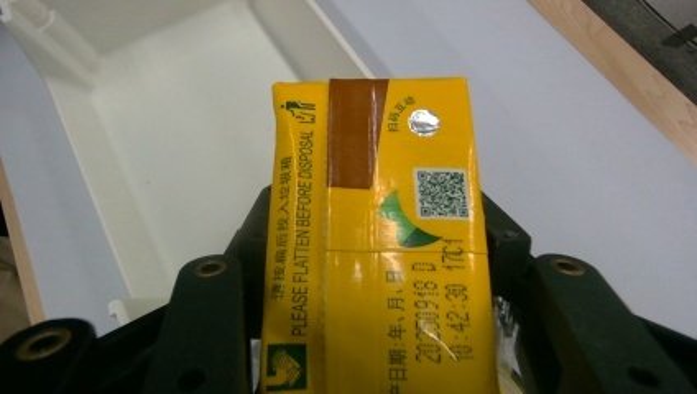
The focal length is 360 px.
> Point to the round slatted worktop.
can't see any round slatted worktop
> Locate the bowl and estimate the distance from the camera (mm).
can't see any bowl
